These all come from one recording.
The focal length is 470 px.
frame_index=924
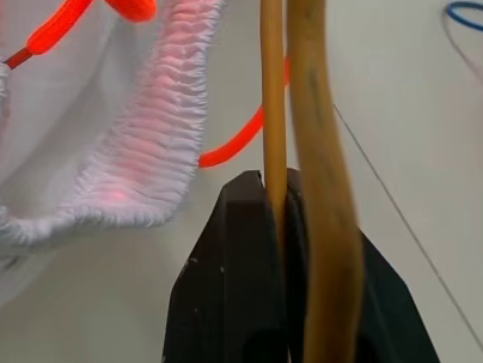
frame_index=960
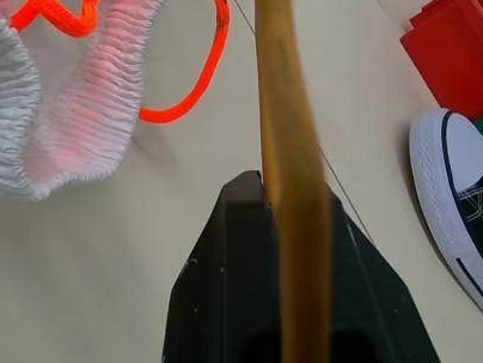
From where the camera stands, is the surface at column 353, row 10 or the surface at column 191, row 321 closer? surface at column 191, row 321
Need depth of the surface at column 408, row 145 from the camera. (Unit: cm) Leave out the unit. 37.6
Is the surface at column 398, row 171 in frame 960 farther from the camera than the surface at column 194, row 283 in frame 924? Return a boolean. True
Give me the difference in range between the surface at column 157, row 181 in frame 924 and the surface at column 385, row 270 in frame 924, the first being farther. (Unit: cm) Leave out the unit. 2.3
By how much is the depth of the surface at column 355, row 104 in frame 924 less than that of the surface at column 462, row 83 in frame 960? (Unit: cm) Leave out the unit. 11.9
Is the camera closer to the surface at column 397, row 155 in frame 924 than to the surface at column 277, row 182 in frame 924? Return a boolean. False
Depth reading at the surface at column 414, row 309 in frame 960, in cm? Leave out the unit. 6.6
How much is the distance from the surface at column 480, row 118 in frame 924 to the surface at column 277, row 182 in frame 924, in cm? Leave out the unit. 35.3
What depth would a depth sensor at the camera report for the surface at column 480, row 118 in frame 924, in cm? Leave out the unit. 37.5
